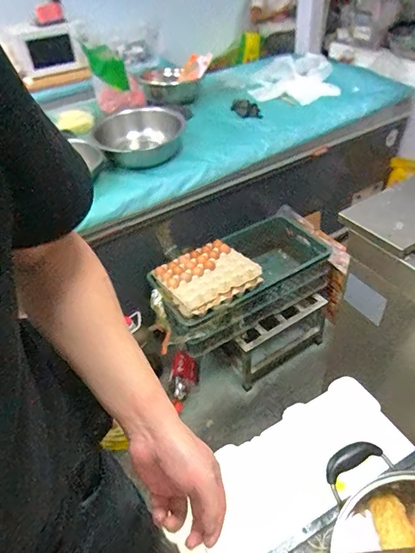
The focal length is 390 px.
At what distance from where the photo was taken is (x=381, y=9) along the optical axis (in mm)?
2100

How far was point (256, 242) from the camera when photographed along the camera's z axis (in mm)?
1830

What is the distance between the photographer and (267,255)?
1.806 metres

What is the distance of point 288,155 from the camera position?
1677mm

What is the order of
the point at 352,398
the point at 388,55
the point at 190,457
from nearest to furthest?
the point at 190,457 < the point at 352,398 < the point at 388,55

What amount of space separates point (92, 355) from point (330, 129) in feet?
5.434

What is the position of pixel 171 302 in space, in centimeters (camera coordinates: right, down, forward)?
(-12.5, 8.9, 135.9)

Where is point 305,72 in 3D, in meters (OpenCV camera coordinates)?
(0.533, -1.109, 2.141)

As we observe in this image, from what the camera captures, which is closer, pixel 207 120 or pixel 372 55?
pixel 207 120

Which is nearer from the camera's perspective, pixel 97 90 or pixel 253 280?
pixel 253 280

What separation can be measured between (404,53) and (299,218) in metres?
1.136

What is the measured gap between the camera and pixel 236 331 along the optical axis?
1.435 metres

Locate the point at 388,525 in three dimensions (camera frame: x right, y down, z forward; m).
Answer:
(0.232, 0.320, 0.505)

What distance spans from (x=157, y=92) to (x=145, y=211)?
2.501ft

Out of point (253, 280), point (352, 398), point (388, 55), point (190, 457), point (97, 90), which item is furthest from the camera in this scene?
point (388, 55)

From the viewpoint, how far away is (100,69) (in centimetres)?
162.0

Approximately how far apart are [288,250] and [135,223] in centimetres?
71.1

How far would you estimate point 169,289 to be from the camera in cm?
136.7

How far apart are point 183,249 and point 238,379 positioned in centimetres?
60.5

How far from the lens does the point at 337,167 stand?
1764 millimetres

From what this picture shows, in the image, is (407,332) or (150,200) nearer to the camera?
(407,332)

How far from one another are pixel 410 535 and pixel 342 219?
53.1cm

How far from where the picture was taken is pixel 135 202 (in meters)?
1.457
